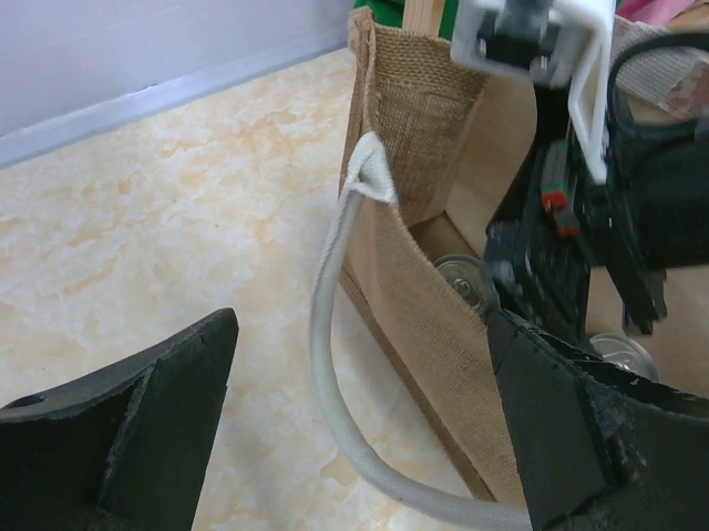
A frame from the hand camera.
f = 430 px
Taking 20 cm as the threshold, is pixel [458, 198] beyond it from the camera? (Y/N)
Y

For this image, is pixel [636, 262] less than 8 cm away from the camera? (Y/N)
N

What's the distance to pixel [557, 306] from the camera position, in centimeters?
14.1

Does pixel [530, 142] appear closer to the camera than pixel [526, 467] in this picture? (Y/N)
N

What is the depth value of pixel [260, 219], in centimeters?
46.3

